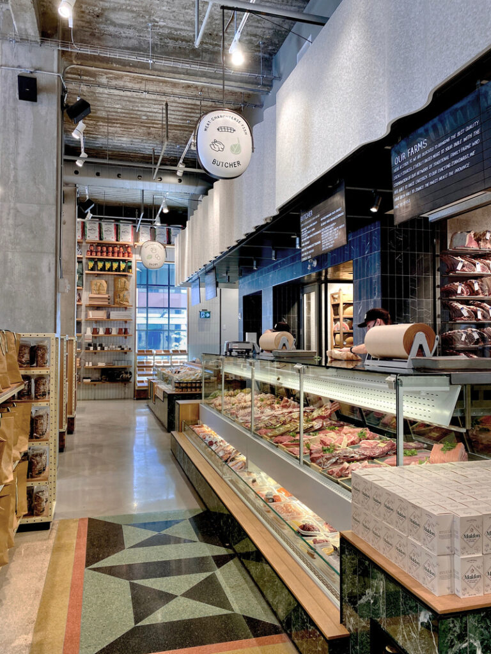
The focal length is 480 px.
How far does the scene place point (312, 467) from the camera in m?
2.67

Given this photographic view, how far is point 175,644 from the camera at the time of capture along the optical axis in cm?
236

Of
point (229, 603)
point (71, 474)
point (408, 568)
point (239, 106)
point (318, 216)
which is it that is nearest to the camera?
point (408, 568)

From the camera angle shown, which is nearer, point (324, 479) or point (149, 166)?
point (324, 479)

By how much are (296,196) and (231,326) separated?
9695mm

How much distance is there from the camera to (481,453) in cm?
202

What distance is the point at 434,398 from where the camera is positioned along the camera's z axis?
6.38ft

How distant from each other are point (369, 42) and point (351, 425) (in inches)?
96.9

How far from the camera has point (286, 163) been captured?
15.1 ft

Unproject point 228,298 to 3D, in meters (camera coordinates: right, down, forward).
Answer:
(-0.52, -0.87, 14.62)

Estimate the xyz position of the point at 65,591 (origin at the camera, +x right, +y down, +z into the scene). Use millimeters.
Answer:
(-1091, 1603, 2893)

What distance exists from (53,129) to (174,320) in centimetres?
948

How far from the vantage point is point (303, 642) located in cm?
215

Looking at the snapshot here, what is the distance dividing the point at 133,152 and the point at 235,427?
277 inches

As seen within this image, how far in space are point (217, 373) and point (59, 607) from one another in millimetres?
3064

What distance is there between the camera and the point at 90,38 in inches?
231

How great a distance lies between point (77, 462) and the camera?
6.16 m

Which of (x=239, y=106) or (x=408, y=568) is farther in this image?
(x=239, y=106)

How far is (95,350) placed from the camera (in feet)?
42.4

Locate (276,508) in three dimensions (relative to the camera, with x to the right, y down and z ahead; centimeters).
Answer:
(19, 113, 297)

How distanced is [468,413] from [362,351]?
1668 mm

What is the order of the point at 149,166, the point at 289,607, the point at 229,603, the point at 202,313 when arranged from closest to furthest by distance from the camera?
the point at 289,607 < the point at 229,603 < the point at 149,166 < the point at 202,313

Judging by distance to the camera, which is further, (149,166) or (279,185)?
(149,166)
